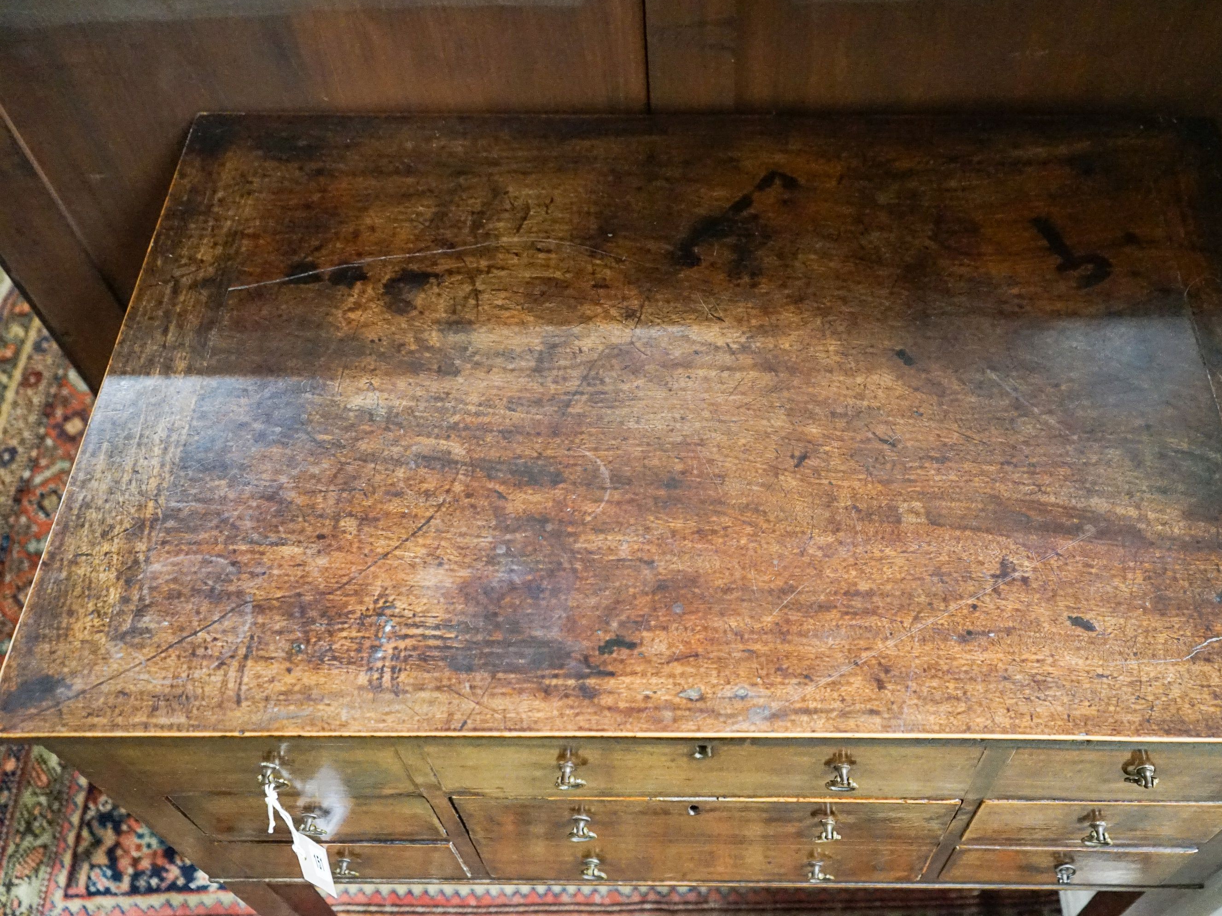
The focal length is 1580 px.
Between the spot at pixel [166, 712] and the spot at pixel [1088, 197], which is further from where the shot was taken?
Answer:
the spot at pixel [1088, 197]
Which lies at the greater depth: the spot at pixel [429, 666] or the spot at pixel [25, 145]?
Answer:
the spot at pixel [25, 145]
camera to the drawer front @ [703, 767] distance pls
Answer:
106.0cm
